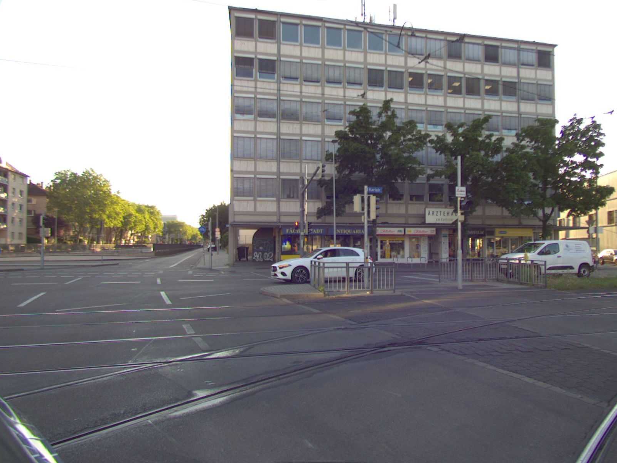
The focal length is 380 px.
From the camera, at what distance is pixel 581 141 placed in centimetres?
2838

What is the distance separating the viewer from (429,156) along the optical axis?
32439mm

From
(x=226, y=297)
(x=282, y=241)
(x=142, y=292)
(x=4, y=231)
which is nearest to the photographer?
(x=226, y=297)

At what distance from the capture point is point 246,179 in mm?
30058

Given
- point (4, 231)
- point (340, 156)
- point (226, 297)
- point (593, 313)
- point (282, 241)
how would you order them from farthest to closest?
point (4, 231)
point (282, 241)
point (340, 156)
point (226, 297)
point (593, 313)

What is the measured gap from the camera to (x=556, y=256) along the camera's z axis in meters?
17.4

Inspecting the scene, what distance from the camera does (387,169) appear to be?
3193 centimetres

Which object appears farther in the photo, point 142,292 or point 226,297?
point 142,292

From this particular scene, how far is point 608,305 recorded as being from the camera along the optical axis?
9.67m

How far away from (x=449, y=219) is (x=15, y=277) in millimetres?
27868

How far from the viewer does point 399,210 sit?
31.9m

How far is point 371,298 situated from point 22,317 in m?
8.19

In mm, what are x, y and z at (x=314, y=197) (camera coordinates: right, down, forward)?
(484, -2627, 30884)

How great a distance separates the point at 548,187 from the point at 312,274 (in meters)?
25.5

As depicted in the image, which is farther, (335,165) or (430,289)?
(335,165)

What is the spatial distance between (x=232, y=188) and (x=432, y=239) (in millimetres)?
18261

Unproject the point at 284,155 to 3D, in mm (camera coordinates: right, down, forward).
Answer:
(-1906, -5856, 30510)

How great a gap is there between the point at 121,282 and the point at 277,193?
15.6 meters

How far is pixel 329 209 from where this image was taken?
92.3 feet

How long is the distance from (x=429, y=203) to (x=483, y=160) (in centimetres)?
768

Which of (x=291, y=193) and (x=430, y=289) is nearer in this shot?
(x=430, y=289)

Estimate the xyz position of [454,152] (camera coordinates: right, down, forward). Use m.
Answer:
(10.26, -5.40, 26.63)

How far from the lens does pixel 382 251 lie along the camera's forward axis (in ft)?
104
